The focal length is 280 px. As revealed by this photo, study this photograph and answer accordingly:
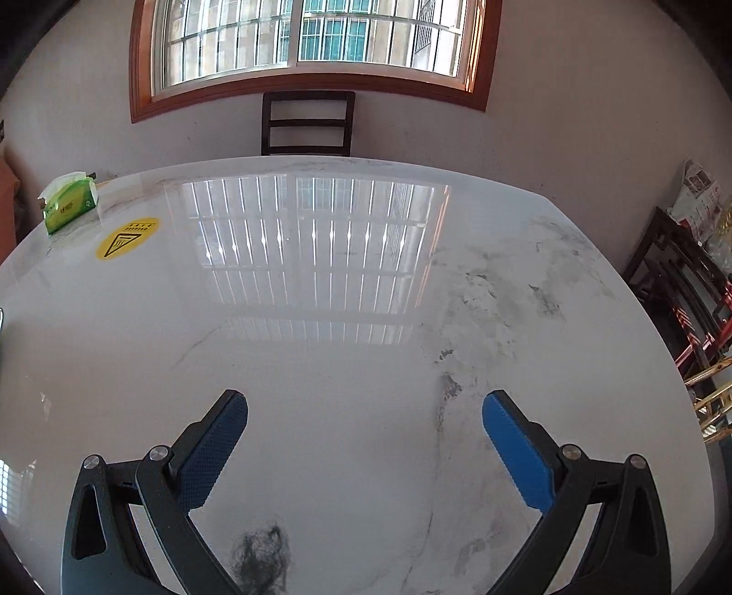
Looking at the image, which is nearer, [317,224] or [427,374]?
[427,374]

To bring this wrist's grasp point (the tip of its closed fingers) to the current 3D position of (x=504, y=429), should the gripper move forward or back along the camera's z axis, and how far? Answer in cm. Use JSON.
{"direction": "back", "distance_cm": 4.2}

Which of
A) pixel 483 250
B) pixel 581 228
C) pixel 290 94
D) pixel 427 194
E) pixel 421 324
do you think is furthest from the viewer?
pixel 581 228

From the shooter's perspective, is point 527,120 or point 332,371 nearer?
point 332,371

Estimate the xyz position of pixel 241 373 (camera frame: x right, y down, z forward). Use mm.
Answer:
(-74, 38, 156)

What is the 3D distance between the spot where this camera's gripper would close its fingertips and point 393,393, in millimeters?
33

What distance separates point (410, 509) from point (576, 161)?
4.929 ft

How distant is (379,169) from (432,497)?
0.481 metres

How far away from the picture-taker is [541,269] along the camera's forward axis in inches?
10.66

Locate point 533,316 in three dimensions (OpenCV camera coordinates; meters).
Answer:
(0.147, 0.005, 0.214)

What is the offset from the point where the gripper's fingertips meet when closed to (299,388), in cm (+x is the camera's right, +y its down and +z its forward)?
(-3.8, 0.8, 2.4)

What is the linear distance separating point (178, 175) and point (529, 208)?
671 mm

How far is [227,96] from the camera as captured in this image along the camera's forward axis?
75.6 centimetres

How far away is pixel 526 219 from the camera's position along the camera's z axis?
37.3 centimetres

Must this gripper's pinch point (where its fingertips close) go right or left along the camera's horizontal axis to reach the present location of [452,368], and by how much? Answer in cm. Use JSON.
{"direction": "right", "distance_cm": 5.5}

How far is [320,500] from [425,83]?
116.4cm

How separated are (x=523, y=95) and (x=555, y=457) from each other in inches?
50.56

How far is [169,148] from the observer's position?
857mm

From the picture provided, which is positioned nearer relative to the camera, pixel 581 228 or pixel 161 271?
pixel 161 271

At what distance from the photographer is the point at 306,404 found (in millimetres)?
147

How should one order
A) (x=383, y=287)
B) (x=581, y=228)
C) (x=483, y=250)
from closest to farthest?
1. (x=383, y=287)
2. (x=483, y=250)
3. (x=581, y=228)

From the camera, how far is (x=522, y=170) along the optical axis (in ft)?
3.244

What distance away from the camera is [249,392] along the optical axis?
0.148 meters

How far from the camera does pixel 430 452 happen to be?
132 millimetres

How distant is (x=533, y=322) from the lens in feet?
0.685

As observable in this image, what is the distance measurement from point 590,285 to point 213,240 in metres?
0.439

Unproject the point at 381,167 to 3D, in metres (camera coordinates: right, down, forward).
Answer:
(0.031, -0.259, 0.463)
